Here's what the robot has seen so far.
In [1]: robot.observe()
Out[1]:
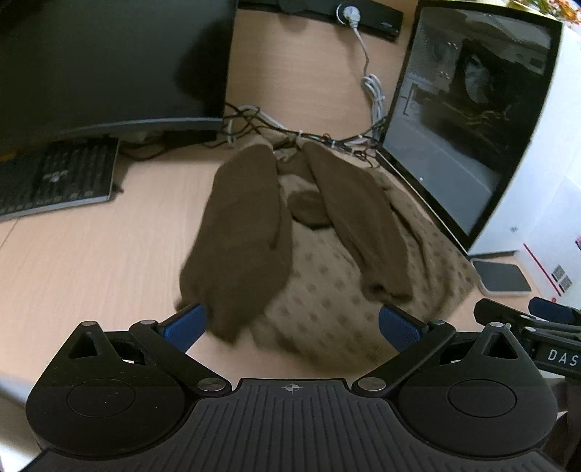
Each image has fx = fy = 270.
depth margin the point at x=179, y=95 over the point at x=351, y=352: 9.8 centimeters
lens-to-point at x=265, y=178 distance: 35.9 centimeters
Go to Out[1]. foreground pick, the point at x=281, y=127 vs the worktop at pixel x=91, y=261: the worktop at pixel x=91, y=261
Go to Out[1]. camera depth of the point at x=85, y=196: 32.0 centimeters
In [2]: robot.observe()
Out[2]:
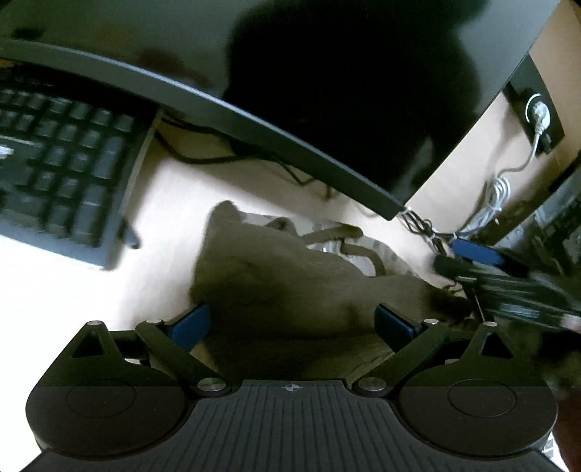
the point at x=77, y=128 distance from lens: 15.3 centimeters
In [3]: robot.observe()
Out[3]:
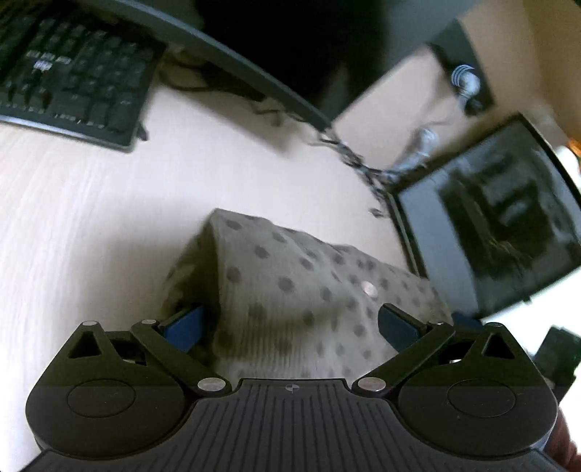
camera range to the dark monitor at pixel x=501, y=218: 41.1 centimeters
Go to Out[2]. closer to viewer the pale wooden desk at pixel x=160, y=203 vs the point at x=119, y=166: the point at x=119, y=166
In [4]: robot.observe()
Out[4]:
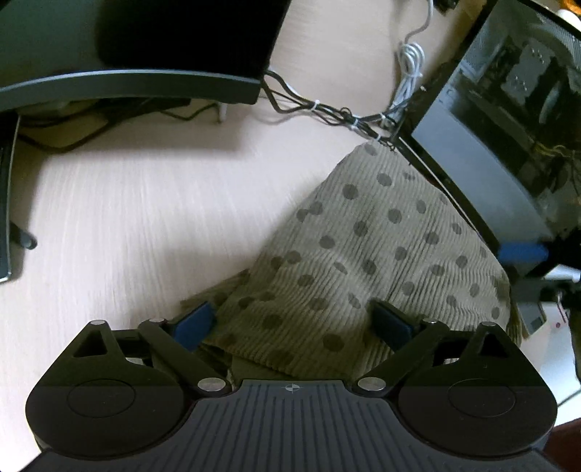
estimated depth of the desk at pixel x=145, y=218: 18.5 centimeters
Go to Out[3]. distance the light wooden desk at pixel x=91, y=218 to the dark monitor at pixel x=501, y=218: 60.7 centimeters
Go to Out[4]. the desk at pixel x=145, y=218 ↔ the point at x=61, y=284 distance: 8.2 centimeters
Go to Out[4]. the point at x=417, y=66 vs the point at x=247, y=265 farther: the point at x=417, y=66
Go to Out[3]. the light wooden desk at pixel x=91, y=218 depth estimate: 15.9 centimeters
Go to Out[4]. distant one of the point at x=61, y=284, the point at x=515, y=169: the point at x=515, y=169
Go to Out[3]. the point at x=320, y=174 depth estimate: 44.8 centimeters
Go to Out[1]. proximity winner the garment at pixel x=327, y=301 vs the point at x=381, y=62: the garment at pixel x=327, y=301
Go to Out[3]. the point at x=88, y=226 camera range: 15.6 centimeters
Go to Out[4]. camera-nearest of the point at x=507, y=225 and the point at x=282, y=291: the point at x=282, y=291
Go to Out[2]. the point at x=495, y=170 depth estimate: 41.9 centimeters
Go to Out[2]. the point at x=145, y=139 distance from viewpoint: 18.9 centimeters
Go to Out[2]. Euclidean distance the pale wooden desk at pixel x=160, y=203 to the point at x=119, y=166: 5.4 centimeters
